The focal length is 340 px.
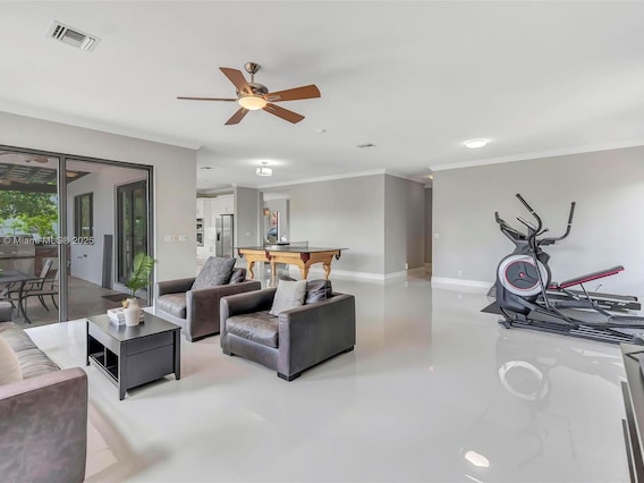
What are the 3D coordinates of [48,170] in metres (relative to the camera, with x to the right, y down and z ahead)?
(-3.48, -0.90, 4.19)

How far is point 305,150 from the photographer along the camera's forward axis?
19.9ft

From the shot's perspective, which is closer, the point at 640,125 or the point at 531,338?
the point at 531,338

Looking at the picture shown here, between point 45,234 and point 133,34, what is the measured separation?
10.0ft

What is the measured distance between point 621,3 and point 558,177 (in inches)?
179

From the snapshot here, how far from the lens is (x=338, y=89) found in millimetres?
3434

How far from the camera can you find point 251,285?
4057 millimetres

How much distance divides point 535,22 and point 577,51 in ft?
2.22

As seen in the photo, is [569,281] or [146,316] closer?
[146,316]

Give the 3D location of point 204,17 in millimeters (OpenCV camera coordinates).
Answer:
(-797, -1517, 2267)

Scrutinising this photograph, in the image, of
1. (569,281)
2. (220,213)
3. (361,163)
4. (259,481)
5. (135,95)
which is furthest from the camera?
(220,213)

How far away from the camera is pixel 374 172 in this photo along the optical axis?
8089 millimetres

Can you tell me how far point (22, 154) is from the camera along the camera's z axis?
3.97 metres

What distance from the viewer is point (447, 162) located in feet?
23.6

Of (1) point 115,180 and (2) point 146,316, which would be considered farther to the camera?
(1) point 115,180

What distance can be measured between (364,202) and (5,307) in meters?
6.86

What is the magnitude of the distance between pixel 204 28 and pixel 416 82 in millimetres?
1959

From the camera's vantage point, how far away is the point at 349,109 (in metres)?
4.02

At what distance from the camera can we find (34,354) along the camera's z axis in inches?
84.8

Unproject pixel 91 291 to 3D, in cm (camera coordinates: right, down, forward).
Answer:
(-324, 71, 465)

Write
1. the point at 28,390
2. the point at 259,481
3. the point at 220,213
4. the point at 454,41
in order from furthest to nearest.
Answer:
the point at 220,213 > the point at 454,41 > the point at 259,481 > the point at 28,390

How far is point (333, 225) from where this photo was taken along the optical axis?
29.5ft

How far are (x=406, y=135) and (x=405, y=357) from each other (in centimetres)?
330
